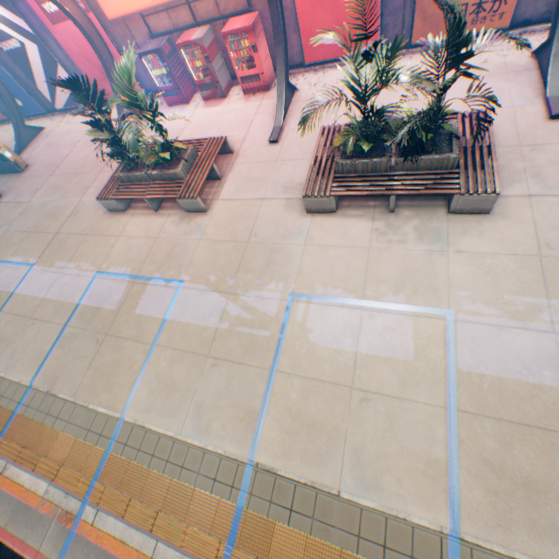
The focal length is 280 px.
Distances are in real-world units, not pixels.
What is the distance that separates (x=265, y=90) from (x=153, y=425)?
1151 centimetres

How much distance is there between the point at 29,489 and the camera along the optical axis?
18.5 feet

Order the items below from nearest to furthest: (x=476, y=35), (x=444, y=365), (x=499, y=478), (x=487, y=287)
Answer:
1. (x=499, y=478)
2. (x=444, y=365)
3. (x=487, y=287)
4. (x=476, y=35)

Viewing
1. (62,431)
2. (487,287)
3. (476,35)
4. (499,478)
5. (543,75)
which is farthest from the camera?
(476,35)

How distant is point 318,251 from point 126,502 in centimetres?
611

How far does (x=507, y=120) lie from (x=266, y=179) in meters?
6.22

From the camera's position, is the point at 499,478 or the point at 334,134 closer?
the point at 499,478

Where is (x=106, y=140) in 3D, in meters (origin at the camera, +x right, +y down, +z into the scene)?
(-4.91, -3.94, 7.91)

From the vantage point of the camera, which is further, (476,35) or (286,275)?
(476,35)

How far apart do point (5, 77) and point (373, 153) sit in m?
19.3

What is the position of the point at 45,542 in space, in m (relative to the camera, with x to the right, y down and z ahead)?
(-4.24, 4.78, 5.07)

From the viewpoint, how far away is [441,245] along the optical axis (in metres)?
5.77

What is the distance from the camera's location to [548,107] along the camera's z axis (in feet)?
21.7

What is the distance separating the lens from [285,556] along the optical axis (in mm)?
4090

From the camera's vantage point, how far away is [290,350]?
555 centimetres

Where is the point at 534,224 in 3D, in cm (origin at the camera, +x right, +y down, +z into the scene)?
(499, -109, 548)

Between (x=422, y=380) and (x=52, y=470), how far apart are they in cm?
740

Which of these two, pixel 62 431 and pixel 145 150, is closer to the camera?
pixel 62 431

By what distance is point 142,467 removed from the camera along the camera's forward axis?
206 inches

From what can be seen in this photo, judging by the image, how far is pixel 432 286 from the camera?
17.8 feet

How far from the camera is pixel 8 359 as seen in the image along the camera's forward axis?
7500 mm

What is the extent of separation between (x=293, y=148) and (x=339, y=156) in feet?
8.39

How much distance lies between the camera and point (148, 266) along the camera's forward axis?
7785 millimetres
